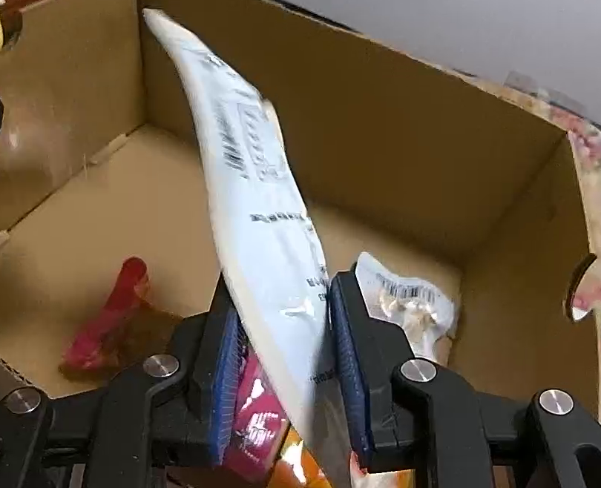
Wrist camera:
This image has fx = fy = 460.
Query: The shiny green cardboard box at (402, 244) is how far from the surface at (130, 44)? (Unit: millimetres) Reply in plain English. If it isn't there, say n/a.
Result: n/a
Query: quick q: the surface at (337, 297) under 200 mm from the cam?
Result: yep
Query: How much distance separates the camera from the surface at (596, 344)? (Unit: millimetres) Reply in plain English.
Result: About 129 mm from the camera.
Query: Point to an open cardboard box. If it isn't there, say n/a.
Result: (374, 147)
